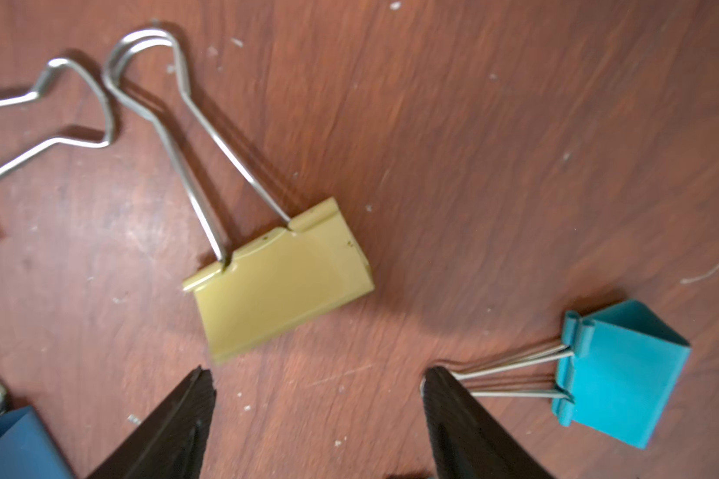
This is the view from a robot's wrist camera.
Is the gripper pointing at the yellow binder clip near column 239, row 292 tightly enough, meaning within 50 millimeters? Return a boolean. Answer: True
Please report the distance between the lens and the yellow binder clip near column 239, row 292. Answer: About 87 millimeters.
